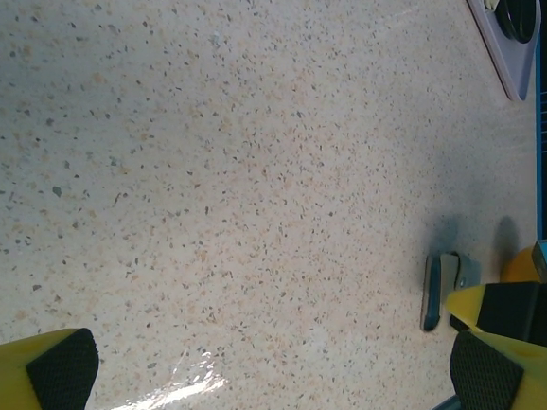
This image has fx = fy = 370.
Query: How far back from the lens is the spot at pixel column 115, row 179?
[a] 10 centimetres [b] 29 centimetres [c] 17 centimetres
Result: c
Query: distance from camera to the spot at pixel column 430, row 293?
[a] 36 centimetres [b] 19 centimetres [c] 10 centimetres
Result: a
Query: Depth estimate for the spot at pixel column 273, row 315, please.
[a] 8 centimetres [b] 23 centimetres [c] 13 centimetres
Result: b
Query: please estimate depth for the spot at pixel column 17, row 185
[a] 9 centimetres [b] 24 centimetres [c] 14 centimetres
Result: c
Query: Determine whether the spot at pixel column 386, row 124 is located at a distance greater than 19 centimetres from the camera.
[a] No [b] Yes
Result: b
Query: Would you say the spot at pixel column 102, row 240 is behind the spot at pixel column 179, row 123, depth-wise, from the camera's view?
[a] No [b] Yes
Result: a
